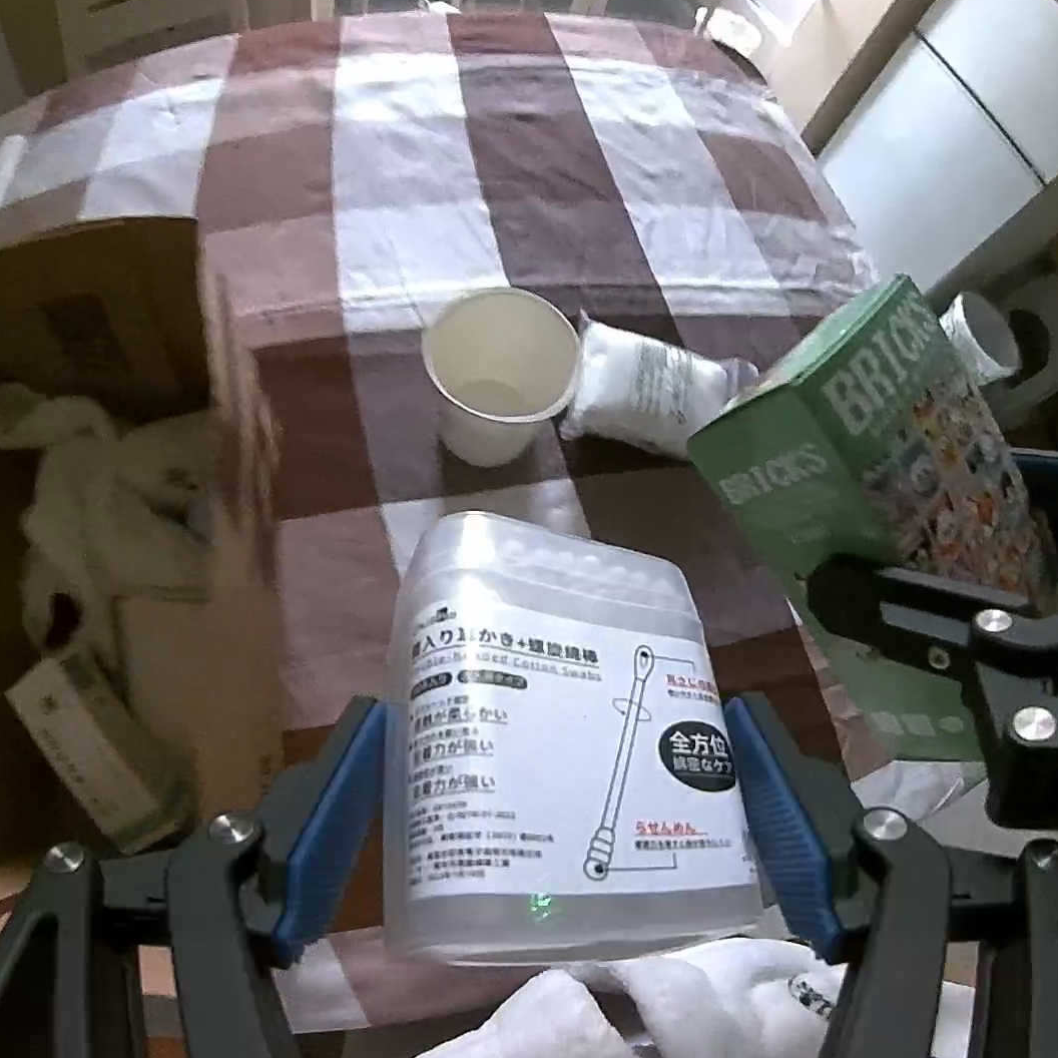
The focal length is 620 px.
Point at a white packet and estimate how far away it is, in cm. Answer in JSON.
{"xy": [656, 385], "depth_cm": 30.5}
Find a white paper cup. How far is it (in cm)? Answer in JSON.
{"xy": [501, 375], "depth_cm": 33.2}
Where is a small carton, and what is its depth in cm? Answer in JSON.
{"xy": [85, 735], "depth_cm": 19.6}
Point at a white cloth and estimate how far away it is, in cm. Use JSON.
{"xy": [95, 485], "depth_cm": 21.8}
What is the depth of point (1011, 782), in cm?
7.4
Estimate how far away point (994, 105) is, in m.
0.83
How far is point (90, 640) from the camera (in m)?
0.22
